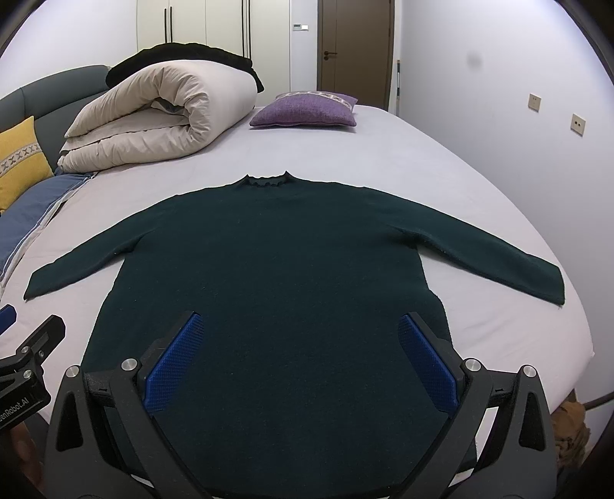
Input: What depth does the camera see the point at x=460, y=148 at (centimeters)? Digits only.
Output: 147.9
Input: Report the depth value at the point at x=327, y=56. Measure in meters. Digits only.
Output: 2.152
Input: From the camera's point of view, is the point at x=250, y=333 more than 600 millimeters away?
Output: No
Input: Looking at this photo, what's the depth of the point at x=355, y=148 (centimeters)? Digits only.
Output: 72.4
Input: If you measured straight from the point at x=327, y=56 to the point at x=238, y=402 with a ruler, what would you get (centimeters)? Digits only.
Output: 320.9
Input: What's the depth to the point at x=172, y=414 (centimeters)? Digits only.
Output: 18.2
